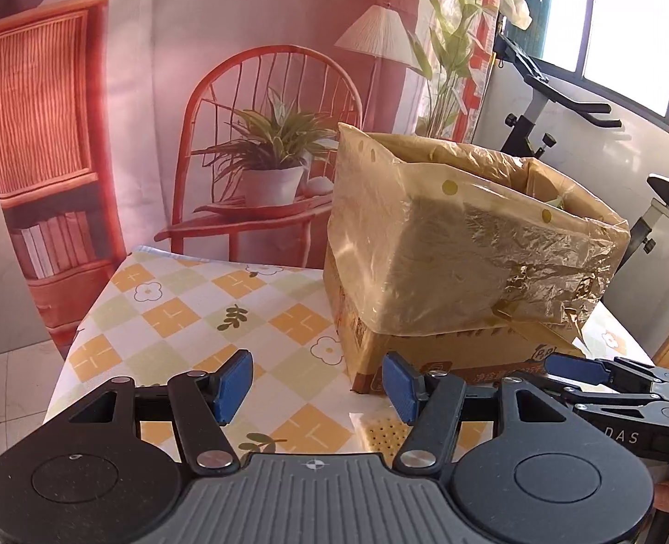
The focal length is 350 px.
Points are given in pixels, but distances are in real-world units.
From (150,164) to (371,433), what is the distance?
20.42 inches

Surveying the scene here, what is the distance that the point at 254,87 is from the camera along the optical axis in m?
0.535

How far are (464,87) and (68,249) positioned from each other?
41.97 inches

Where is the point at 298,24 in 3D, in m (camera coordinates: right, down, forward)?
(-0.057, -0.447, 0.505)

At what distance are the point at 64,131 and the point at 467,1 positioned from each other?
991 mm

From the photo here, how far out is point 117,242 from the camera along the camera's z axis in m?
0.518

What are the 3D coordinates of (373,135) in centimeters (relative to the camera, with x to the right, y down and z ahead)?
(4.7, -16.0, 38.1)

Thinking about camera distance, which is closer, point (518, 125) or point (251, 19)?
point (251, 19)

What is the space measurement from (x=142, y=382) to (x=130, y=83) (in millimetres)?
426

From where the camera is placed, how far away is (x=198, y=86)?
47.3cm

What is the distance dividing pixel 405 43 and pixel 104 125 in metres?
0.652

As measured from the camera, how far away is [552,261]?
26.2 centimetres

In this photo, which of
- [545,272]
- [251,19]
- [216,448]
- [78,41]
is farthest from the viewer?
[251,19]

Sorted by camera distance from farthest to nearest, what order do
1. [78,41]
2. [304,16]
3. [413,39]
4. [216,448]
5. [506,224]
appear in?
[413,39], [304,16], [78,41], [506,224], [216,448]

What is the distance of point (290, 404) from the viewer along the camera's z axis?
1.035 feet

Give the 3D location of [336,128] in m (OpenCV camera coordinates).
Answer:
(0.008, -0.306, 0.697)

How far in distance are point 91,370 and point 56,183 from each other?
31.5cm

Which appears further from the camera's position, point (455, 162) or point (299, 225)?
point (299, 225)

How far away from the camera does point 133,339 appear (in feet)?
1.114

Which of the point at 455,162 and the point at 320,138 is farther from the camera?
the point at 320,138

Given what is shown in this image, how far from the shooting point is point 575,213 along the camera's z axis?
1.155 ft

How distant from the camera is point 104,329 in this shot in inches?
13.37

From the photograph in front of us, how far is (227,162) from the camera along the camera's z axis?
0.593 meters
